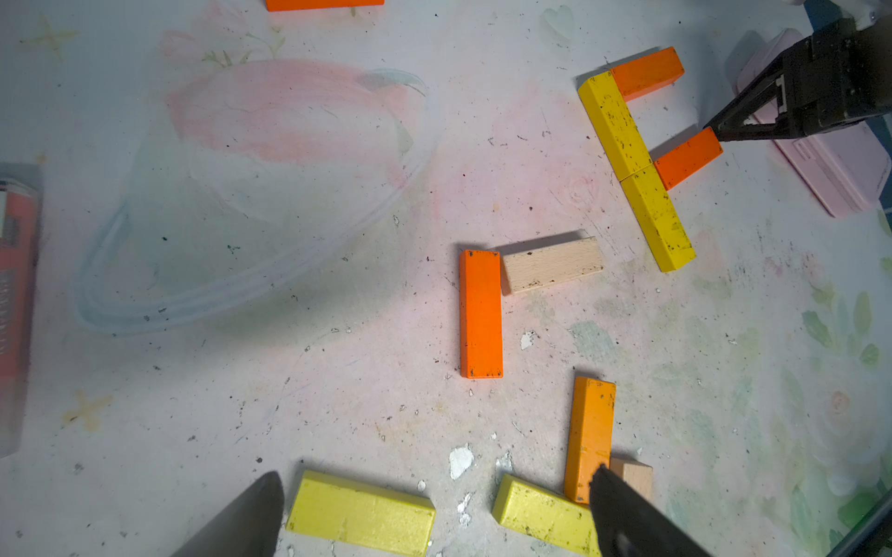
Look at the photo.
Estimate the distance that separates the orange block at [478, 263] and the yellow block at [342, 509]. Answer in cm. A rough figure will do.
About 17 cm apart.
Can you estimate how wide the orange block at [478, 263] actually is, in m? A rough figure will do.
It's about 0.03 m across.
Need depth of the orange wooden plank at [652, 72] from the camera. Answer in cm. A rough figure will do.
It's 29 cm away.
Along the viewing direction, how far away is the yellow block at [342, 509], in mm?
The yellow block at [342, 509] sits about 194 mm away.
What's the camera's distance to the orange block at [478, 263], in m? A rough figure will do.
The depth is 0.23 m.
